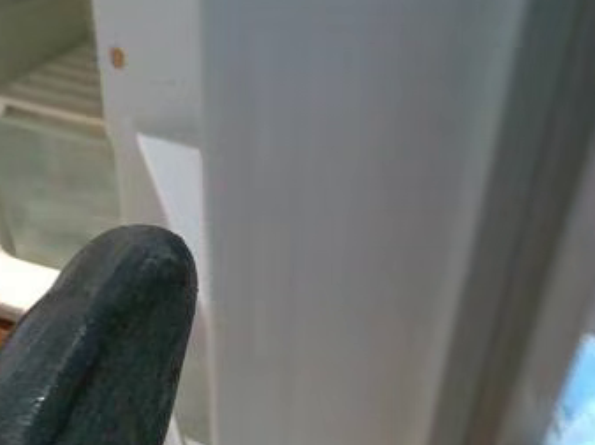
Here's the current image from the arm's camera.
Q: Of pixel x=106, y=102 and pixel x=594, y=280, which is a longer way from the camera?
A: pixel x=106, y=102
Q: Which lies at the greater depth: pixel x=148, y=162 or pixel x=476, y=51?
A: pixel x=148, y=162
Q: Am I right that pixel x=412, y=315 is closer to the camera than pixel x=541, y=102, or not?
A: no
Q: Compute the depth of pixel x=106, y=7 in camera coordinates.
A: 52.0 centimeters
Q: Length of the straight line joining pixel x=412, y=315 and pixel x=106, y=7?
A: 39.5 centimeters
